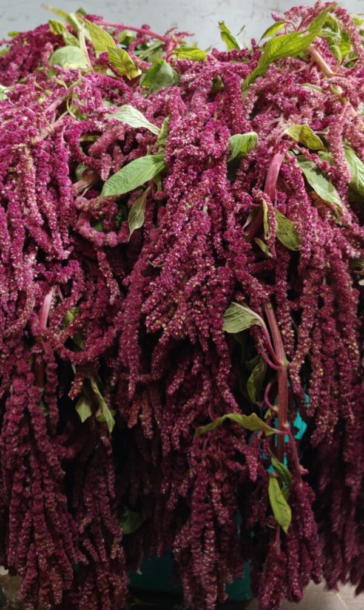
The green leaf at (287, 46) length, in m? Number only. 0.18
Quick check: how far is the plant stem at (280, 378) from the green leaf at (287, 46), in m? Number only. 0.51
